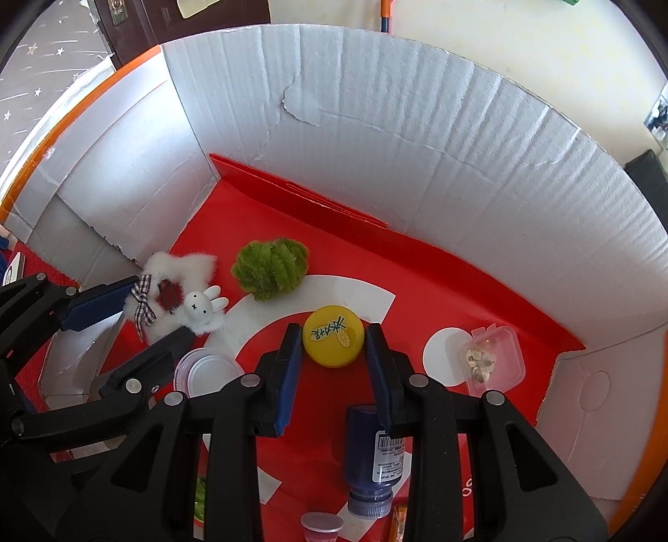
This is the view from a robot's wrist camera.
Input: Tell which is farther away: the spot at (296,425) or the spot at (452,427). Use a full sentence.
Output: Between the spot at (296,425) and the spot at (452,427), the more distant from the lens is the spot at (296,425).
Input: Depth to the spot at (264,455), please. Report lengths in cm. Use a full sentence.
Output: The picture puts the spot at (264,455) at a depth of 11.1 centimeters.
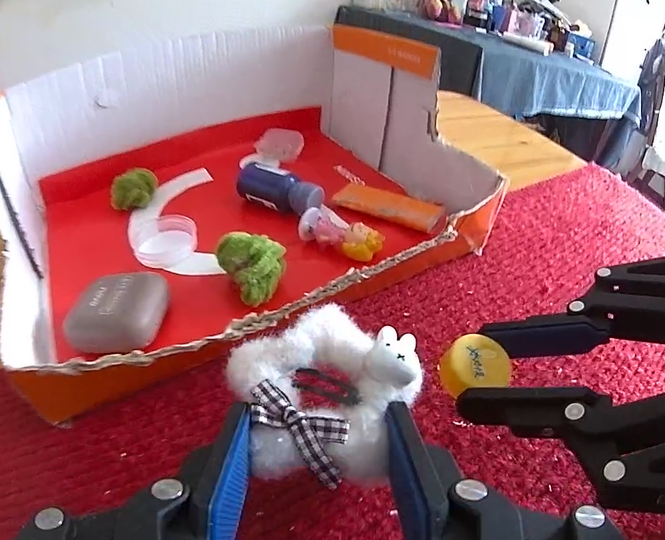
Input: Tell which is farther away: the spot at (7,369) or the spot at (499,338). Use a full sentence.
Output: Between the spot at (7,369) and the spot at (499,338), the more distant from the lens is the spot at (499,338).
Input: Depth to the spot at (361,303), please. Report lengths in cm. Use a full sentence.
Output: The picture puts the spot at (361,303) at a depth of 22.1 centimeters.
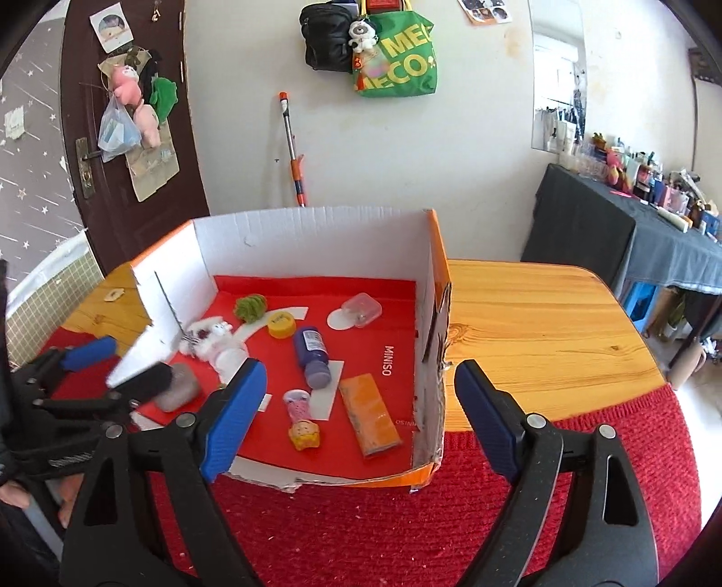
Input: Tell which is farther away: the spot at (304,391) or the spot at (441,89). Use a full sentence.
Output: Between the spot at (304,391) and the spot at (441,89), the more distant from the lens is the spot at (441,89).
Input: Depth to the spot at (474,244), please. Report lengths in cm. Use a full sentence.
Output: The picture puts the spot at (474,244) at a depth of 115.3 centimeters.
